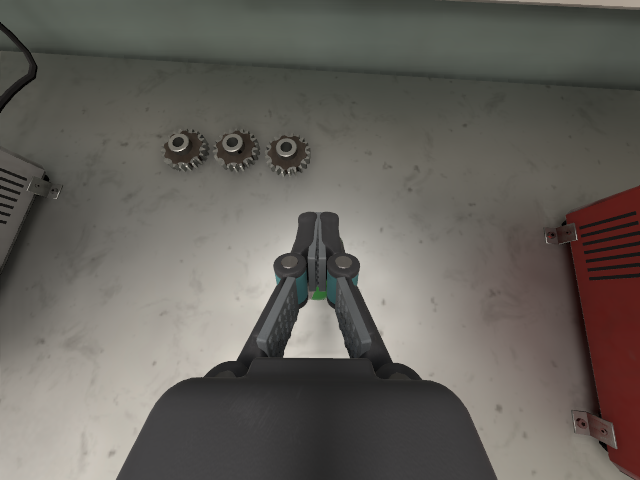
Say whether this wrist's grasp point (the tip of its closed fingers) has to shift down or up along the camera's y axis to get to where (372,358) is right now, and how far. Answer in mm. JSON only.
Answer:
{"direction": "down", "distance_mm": 39}

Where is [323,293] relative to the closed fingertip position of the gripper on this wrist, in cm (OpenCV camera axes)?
(0.4, 5.4, 9.0)

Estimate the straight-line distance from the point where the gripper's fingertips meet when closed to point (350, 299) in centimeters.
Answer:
5.7

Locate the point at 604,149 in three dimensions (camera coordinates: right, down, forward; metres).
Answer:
(0.451, -0.144, 0.356)

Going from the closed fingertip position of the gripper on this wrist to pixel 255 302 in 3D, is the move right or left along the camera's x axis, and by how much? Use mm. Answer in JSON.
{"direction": "left", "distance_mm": 87}

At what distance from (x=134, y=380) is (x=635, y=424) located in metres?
0.557

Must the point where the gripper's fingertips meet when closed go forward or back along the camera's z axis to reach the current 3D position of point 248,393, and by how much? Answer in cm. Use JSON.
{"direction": "back", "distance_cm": 8.7}

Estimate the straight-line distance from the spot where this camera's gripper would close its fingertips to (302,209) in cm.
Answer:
21.0

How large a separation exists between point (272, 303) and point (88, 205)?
17.16 inches

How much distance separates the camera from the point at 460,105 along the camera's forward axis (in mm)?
382

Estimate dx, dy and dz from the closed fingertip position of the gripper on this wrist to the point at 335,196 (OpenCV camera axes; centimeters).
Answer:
(2.5, -6.7, 20.7)

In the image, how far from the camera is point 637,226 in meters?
0.239

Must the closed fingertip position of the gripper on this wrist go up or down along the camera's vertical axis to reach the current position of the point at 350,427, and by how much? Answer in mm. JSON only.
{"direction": "down", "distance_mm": 36}

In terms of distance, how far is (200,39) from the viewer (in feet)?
1.257

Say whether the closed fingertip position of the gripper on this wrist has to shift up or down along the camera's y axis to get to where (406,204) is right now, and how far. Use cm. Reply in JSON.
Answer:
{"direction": "up", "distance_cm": 5.4}

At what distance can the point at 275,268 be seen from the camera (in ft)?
0.324

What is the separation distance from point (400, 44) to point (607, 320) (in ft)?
1.520

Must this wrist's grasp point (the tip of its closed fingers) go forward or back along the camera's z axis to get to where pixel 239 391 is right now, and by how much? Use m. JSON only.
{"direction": "back", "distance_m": 0.087}

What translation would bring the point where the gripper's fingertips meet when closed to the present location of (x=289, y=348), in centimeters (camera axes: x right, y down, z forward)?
(-3.9, 14.1, 15.5)

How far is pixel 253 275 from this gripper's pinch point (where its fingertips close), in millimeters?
208
